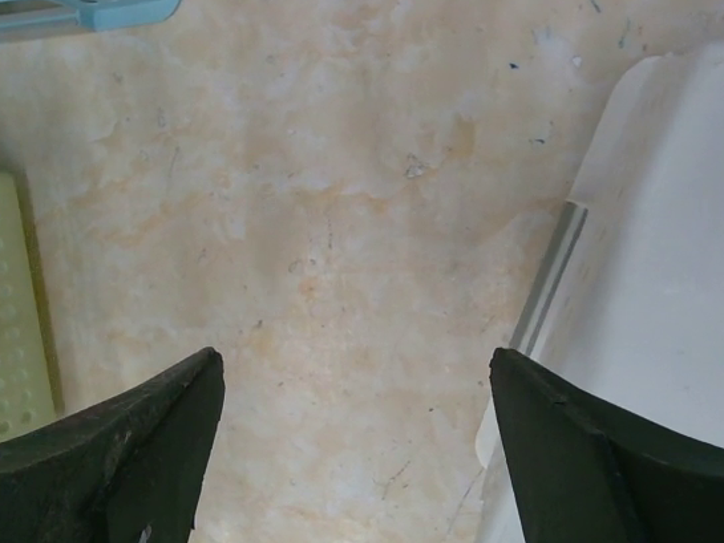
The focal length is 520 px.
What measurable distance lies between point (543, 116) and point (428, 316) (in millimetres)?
108

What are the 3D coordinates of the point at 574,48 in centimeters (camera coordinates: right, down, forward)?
(8.9, -9.4, 21.7)

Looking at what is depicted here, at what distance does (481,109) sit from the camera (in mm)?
236

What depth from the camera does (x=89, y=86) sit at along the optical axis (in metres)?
0.319

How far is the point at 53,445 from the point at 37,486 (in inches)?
0.67

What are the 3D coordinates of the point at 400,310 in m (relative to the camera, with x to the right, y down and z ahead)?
(0.020, 0.020, 0.269)

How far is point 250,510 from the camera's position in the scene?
335 millimetres

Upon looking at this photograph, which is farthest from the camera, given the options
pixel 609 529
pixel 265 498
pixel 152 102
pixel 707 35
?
pixel 265 498

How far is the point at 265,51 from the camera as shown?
27.1 centimetres

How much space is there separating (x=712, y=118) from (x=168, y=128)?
0.269 m

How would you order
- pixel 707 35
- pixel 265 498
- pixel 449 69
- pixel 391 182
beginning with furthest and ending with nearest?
pixel 265 498, pixel 391 182, pixel 449 69, pixel 707 35

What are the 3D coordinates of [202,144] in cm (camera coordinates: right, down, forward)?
(-8.9, -7.1, 29.6)

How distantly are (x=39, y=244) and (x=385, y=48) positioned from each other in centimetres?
27.5

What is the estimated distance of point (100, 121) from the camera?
32.0 centimetres

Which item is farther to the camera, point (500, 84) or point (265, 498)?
point (265, 498)

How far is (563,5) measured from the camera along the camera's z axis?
21.6 cm

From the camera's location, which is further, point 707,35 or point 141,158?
point 141,158

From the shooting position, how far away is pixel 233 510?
1.118ft

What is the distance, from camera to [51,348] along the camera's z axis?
378 millimetres

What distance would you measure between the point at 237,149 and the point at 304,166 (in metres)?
0.042

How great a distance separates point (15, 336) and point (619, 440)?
1.262 ft

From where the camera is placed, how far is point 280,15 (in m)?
0.264

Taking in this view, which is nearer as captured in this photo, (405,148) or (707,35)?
(707,35)
